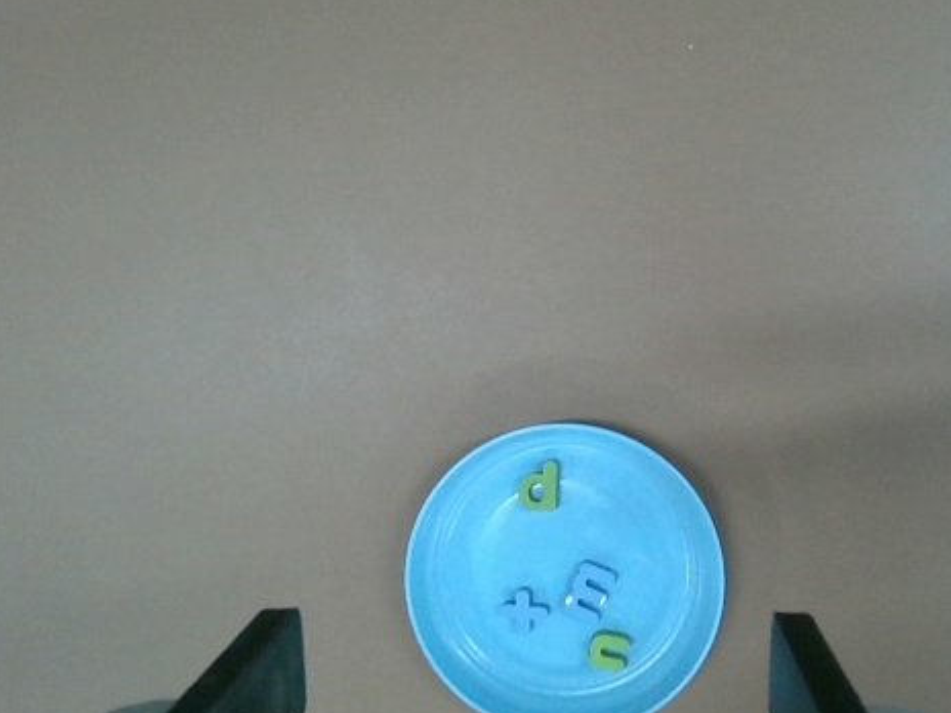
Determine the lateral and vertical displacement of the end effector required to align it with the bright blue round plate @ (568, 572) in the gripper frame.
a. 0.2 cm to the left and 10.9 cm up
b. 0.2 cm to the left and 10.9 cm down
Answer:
b.
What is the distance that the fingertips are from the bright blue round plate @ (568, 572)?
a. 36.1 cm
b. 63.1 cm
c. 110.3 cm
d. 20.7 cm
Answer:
a.
